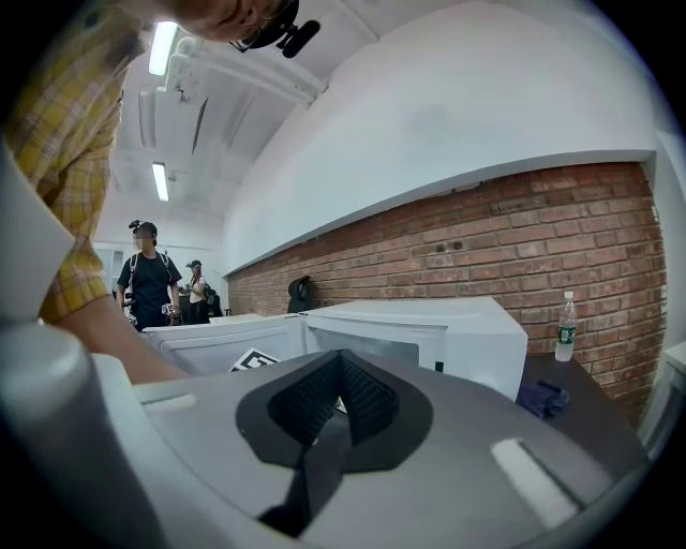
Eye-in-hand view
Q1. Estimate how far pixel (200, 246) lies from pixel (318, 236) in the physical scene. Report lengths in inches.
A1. 158.2

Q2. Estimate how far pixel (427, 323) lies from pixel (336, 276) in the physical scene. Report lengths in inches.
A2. 32.6

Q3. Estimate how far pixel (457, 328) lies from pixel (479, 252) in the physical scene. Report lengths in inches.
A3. 20.7

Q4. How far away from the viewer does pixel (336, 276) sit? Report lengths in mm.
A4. 1028

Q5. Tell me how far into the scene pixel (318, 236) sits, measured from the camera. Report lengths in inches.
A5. 45.2

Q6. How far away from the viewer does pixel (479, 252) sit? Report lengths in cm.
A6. 51.4

